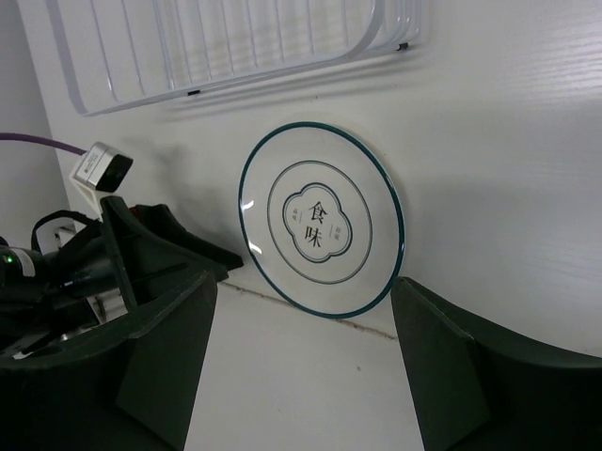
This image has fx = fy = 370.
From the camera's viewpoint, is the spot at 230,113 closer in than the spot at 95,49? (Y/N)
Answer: Y
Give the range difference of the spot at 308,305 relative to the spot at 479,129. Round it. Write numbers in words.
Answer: Thirteen centimetres
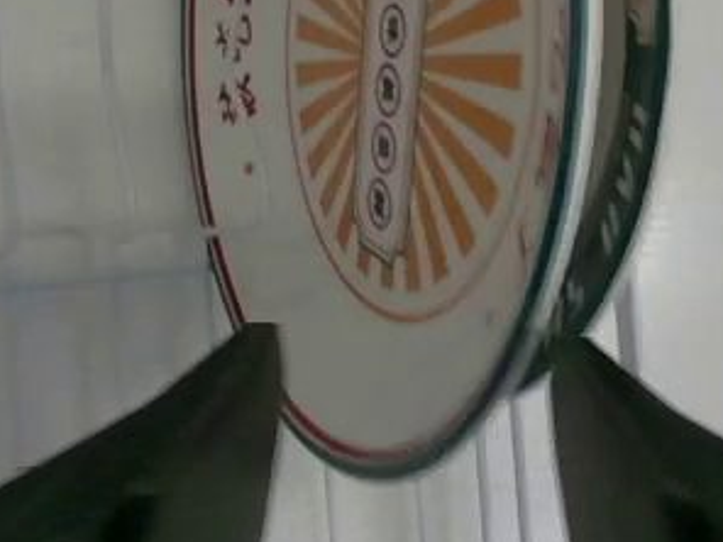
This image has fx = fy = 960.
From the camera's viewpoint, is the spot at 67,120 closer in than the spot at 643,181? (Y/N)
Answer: N
